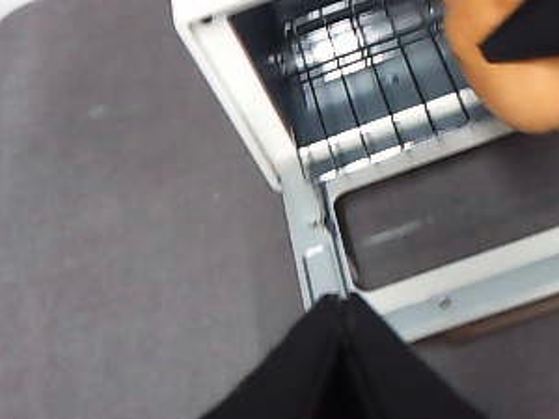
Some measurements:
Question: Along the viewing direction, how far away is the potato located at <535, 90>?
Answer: Maybe 0.466 m.

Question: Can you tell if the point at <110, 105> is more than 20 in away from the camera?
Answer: yes

